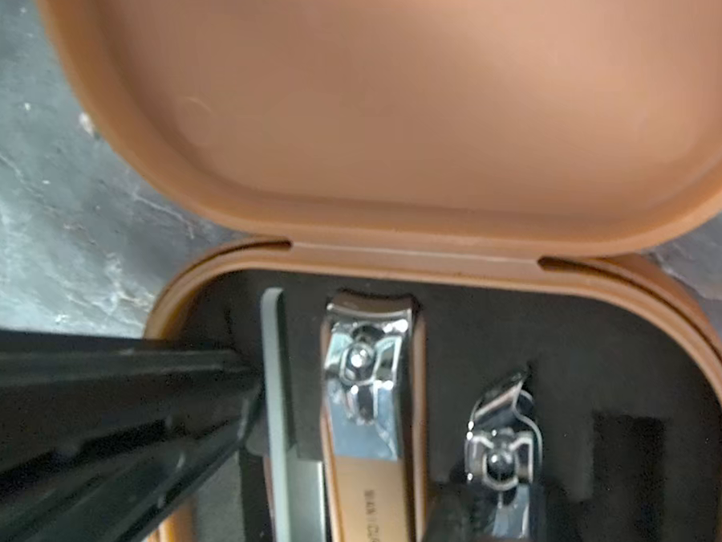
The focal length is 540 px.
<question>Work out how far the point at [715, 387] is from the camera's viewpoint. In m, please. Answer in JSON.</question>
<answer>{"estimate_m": 0.081}</answer>
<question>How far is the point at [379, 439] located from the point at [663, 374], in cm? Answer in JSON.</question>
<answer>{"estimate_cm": 5.2}</answer>
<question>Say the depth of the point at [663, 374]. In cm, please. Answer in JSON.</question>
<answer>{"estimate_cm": 8.6}</answer>
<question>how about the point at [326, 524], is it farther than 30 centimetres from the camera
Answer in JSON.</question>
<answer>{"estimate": false}</answer>
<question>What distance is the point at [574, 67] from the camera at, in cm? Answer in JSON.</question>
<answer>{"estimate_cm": 8.1}</answer>
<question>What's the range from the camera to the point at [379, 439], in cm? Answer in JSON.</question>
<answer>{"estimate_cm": 10.4}</answer>
